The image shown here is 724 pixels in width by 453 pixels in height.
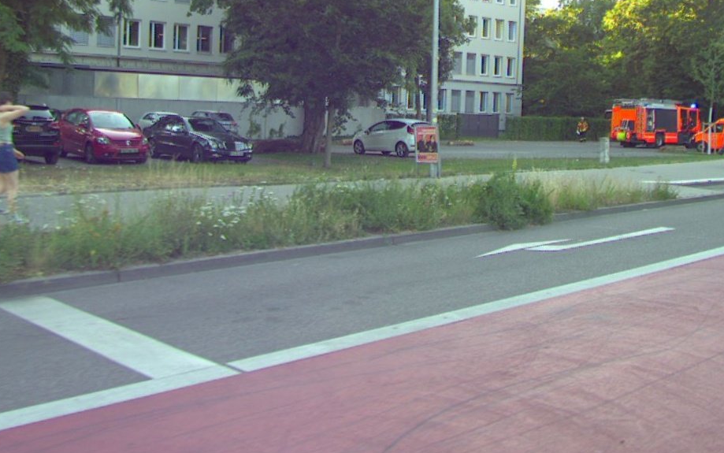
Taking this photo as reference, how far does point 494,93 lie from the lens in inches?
2817

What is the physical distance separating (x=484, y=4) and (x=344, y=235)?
63.0 m

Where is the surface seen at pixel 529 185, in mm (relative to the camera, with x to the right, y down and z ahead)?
(2851, -703, 13949)

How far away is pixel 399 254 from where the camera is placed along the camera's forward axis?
9.69 metres

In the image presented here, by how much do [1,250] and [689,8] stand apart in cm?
7049

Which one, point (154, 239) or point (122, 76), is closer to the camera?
point (154, 239)

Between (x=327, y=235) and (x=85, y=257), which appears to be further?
(x=327, y=235)

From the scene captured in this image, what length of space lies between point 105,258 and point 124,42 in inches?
1720

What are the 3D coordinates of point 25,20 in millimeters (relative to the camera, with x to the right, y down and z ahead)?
(-7482, -4379, 16328)

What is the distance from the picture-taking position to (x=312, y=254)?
31.4 ft

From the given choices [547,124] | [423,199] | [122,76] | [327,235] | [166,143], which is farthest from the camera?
[547,124]

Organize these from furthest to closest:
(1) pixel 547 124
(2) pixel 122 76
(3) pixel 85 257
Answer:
(1) pixel 547 124 > (2) pixel 122 76 > (3) pixel 85 257

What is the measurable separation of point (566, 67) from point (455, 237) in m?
59.6

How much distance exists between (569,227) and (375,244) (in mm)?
3532

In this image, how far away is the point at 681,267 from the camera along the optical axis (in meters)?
9.16

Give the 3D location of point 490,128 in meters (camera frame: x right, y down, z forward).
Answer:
(9.22, -6.94, 58.05)

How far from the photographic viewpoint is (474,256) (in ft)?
31.5

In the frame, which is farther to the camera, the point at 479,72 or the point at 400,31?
the point at 479,72

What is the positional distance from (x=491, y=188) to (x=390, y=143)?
57.9 feet

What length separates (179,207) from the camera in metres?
9.33

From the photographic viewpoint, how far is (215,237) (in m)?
9.04

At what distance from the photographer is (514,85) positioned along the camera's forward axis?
6842 cm

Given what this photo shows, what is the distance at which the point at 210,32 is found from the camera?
171 feet
